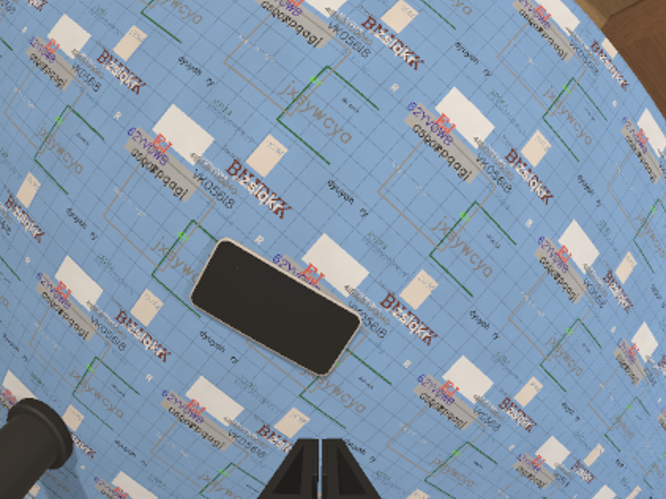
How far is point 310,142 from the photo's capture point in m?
0.326

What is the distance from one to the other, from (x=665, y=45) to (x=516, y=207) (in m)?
0.936

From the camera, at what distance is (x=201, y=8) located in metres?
0.303

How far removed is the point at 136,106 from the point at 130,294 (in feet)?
0.560

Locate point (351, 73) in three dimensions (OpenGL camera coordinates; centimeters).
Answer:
(1.6, 15.0, -31.9)

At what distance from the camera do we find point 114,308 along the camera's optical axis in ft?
1.097

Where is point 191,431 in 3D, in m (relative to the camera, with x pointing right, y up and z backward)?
(-0.141, -0.182, -0.355)

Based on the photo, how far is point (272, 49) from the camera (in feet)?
1.027

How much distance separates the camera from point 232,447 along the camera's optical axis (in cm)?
35.9

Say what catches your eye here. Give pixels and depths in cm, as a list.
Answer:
- phone (273, 307): 33.4 cm

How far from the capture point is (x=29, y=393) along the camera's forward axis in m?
0.341

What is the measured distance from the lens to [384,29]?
0.315 metres

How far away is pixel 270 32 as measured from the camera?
1.019ft

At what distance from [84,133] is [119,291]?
0.499ft
